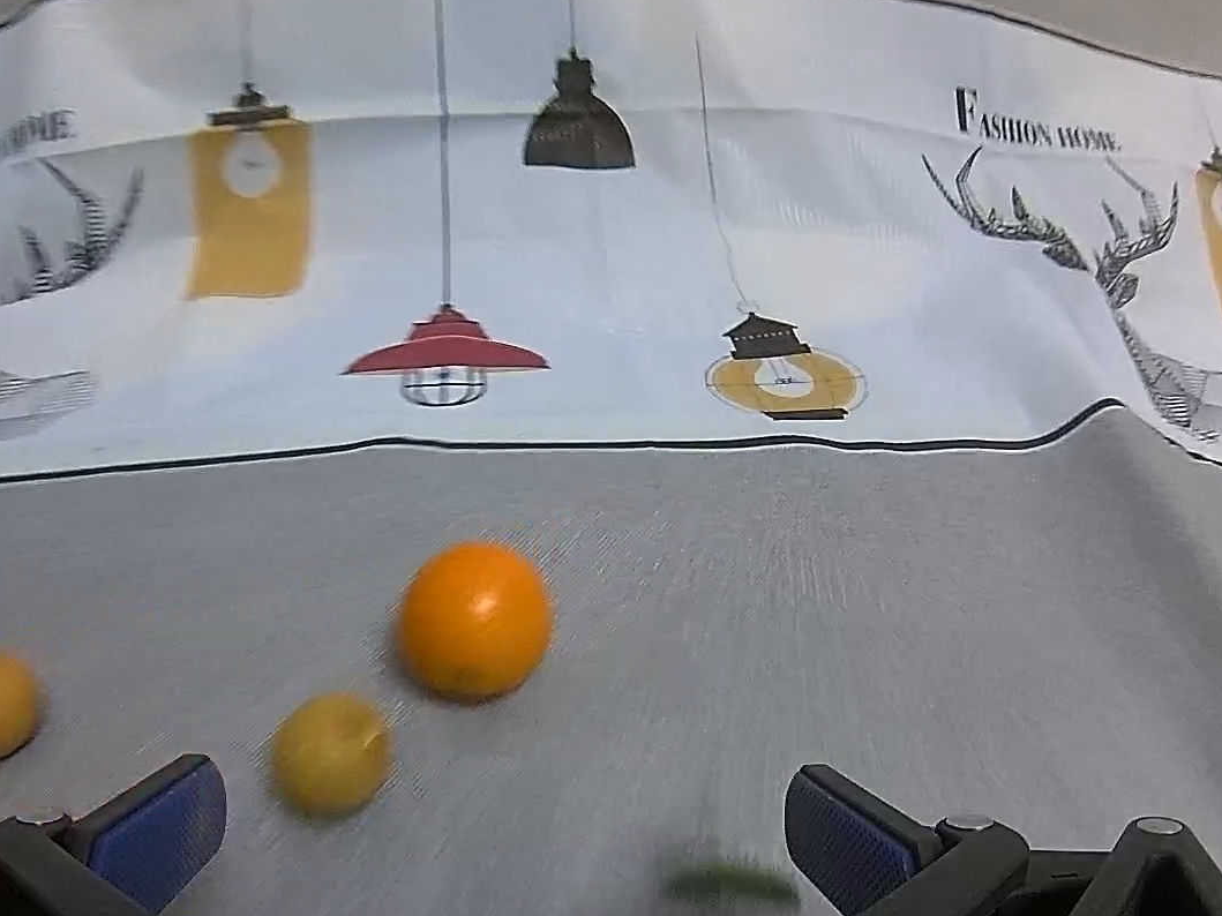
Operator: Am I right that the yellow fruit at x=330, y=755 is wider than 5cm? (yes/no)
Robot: no
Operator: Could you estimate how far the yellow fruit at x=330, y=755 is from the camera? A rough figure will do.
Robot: The depth is 18cm.
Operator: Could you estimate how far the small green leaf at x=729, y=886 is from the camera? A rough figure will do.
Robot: Roughly 17cm from the viewpoint.
